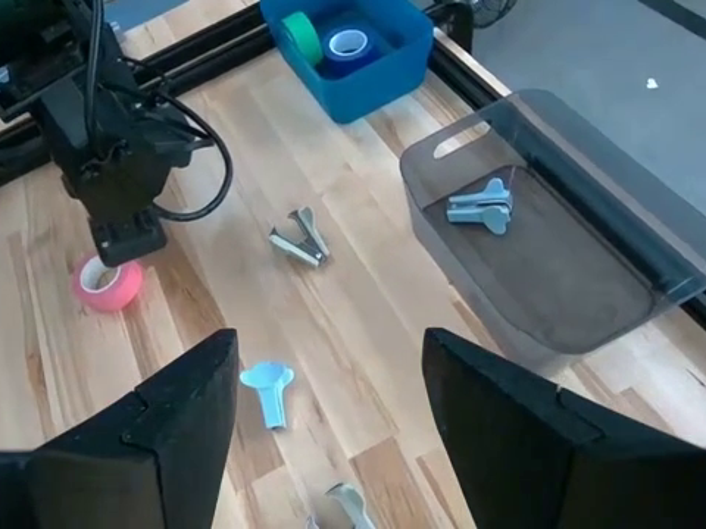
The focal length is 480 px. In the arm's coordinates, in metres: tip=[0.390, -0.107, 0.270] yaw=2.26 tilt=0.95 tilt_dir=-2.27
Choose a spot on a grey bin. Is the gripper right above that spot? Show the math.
Grey bin: pixel (578, 279)
Where the gripper would land: (404, 498)
Offset right in the picture ≈ 0.156 m
Offset up in the picture ≈ 0.155 m
Picture right, in the arm's axes = (cos(yaw), sin(yaw)) = (cos(2.26), sin(2.26)) = (-0.636, 0.772)
Picture up, in the arm's axes = (-sin(yaw), cos(yaw)) = (-0.772, -0.636)
Move = offset right · picture right + offset up · picture up = 0.156 · (-0.636, 0.772) + 0.155 · (-0.772, -0.636) = (-0.219, 0.022) m
Target = tip + move = (0.390, -0.107) + (-0.219, 0.022) = (0.171, -0.085) m
Distance to move = √((-0.219)² + 0.022²) = 0.220 m
Lined up (within 0.02 m)? 0.220 ≥ 0.02, so no
